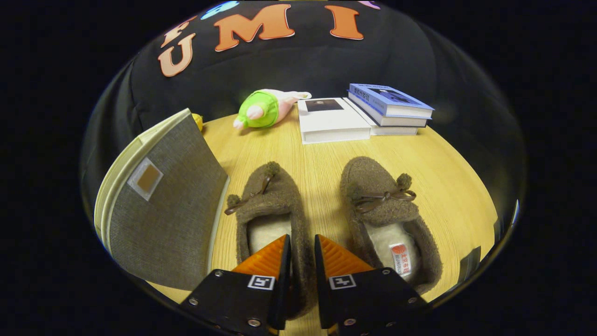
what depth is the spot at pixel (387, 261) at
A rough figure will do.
0.11 m
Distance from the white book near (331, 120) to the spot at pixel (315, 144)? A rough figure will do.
0.09 m
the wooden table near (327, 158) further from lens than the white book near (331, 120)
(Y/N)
N
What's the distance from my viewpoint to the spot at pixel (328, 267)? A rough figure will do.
0.09 m
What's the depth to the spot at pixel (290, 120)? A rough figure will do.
0.44 m
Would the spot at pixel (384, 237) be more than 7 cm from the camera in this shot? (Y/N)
Y
